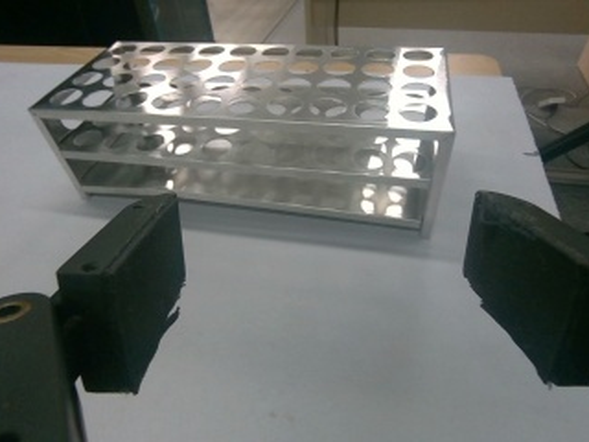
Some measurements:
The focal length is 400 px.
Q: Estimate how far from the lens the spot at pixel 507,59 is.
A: Approximately 1.975 m
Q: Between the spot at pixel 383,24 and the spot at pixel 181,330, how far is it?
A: Approximately 1.489 m
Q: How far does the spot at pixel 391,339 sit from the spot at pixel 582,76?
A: Approximately 2.168 m
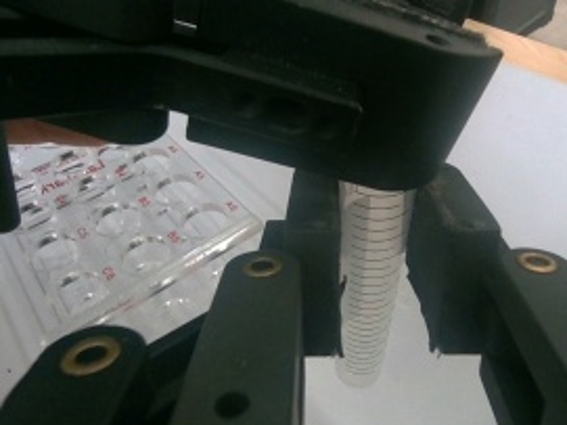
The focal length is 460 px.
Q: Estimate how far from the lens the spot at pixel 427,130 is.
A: Approximately 0.064 m
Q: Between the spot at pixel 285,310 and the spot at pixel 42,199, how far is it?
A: Approximately 0.167 m
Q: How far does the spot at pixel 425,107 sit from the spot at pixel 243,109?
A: Approximately 0.025 m
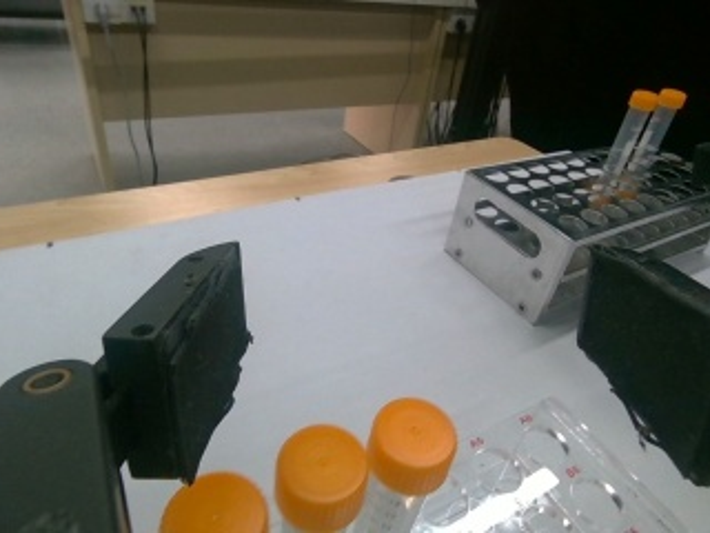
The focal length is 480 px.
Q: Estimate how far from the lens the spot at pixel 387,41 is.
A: Approximately 1.673 m
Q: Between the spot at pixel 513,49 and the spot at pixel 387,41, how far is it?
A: Approximately 0.440 m
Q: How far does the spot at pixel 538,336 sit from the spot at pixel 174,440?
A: Approximately 0.303 m
